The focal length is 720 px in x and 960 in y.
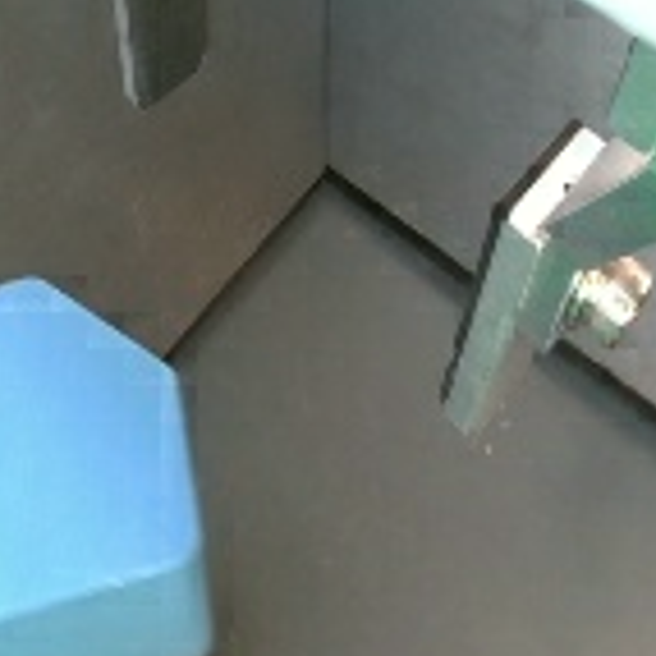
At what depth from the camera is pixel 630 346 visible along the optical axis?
1.083 feet

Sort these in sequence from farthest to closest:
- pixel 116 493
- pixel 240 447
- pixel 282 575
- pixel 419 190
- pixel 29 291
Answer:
pixel 419 190 → pixel 240 447 → pixel 282 575 → pixel 29 291 → pixel 116 493

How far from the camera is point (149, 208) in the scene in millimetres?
318

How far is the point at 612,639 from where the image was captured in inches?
11.19

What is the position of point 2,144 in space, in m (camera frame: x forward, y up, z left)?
(0.277, 0.055, 0.130)

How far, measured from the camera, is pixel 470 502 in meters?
0.308

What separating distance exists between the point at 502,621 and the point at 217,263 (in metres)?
0.172

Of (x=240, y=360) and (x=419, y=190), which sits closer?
(x=240, y=360)

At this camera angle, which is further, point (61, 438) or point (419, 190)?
point (419, 190)

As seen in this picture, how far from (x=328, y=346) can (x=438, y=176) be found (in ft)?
0.282

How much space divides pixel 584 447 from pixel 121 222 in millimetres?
216

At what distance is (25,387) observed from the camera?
0.142 m

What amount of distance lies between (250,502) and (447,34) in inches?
7.68

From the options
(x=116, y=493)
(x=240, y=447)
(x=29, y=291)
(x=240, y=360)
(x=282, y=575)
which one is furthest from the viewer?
(x=240, y=360)

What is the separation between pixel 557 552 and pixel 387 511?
0.069 meters

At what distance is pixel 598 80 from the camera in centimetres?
33.1

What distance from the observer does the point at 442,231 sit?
364mm

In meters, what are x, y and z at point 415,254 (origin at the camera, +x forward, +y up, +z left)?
(0.372, 0.028, -0.043)

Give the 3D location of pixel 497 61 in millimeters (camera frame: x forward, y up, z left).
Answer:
(350, 94, -79)

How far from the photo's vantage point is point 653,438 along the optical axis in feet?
1.080

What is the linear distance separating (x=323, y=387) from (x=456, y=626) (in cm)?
9.7

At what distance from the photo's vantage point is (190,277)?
1.087ft
